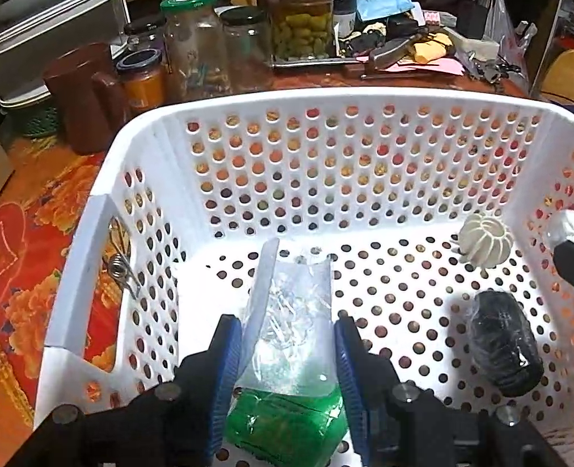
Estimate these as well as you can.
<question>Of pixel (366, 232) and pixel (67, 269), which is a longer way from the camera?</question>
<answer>Pixel (366, 232).</answer>
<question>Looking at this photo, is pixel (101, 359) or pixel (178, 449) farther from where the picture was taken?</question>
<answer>Pixel (101, 359).</answer>
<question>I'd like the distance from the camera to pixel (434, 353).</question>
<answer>20.3 centimeters.</answer>
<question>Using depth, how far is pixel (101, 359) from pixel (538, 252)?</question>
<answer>35.1 centimeters.</answer>
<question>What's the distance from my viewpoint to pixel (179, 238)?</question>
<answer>22.6 centimeters.</answer>
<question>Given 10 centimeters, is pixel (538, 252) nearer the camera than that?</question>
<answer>No.</answer>
